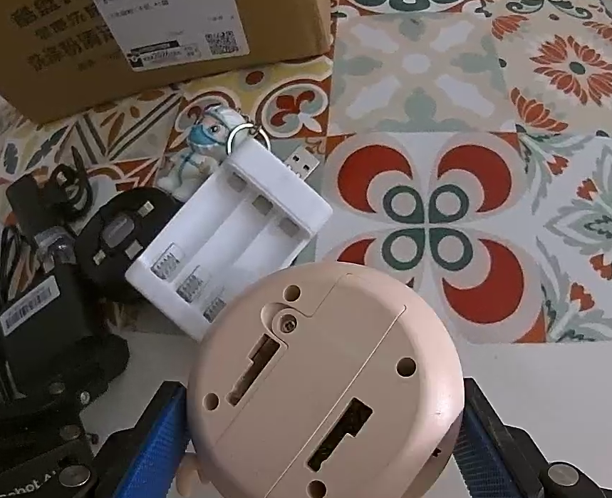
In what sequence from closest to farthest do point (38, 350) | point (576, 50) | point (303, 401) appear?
point (303, 401) < point (38, 350) < point (576, 50)

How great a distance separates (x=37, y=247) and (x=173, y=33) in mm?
134

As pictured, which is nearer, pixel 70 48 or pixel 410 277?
pixel 410 277

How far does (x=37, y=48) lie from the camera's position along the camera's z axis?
0.21m

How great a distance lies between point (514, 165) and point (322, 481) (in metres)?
0.16

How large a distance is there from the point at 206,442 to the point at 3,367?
160 mm

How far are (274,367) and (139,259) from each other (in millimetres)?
88

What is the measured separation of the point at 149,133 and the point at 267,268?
129mm

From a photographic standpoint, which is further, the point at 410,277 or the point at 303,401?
the point at 410,277

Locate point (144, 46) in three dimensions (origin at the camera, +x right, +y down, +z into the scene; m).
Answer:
(-0.093, -0.117, 0.222)

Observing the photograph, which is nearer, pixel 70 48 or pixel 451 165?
pixel 451 165

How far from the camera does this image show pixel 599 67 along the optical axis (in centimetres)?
19.2

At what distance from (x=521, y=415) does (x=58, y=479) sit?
5.76 inches

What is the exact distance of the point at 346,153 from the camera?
0.664 ft

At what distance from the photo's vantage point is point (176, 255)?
6.60 inches

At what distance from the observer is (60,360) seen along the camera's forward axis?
0.528 feet

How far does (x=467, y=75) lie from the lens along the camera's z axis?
207 mm

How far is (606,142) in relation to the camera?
173 millimetres

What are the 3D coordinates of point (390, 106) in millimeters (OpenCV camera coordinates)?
(42, -71, 209)

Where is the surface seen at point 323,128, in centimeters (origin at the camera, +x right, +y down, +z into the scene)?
(0.8, -6.0, 21.3)

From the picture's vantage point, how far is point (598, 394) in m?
0.13

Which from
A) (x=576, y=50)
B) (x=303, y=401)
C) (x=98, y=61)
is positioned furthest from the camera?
(x=98, y=61)

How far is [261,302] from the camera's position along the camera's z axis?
10.8 centimetres
